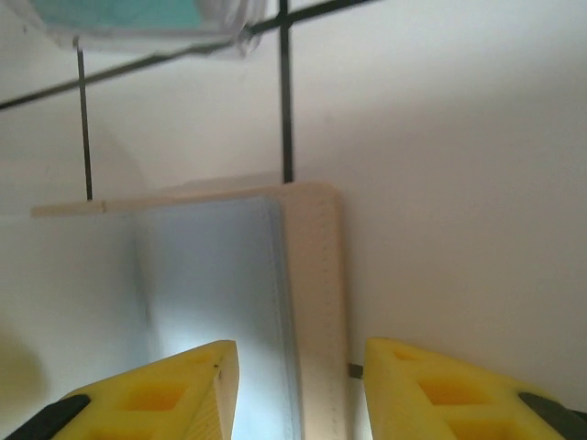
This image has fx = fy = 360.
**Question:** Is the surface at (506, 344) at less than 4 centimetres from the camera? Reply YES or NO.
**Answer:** NO

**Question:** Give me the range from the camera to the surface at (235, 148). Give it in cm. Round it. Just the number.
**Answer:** 11

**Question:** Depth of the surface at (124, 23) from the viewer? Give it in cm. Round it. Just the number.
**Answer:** 12

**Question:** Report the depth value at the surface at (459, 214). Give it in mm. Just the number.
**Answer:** 84

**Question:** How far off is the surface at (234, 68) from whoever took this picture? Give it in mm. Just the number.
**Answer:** 112

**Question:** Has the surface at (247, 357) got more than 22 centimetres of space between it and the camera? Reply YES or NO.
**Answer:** NO

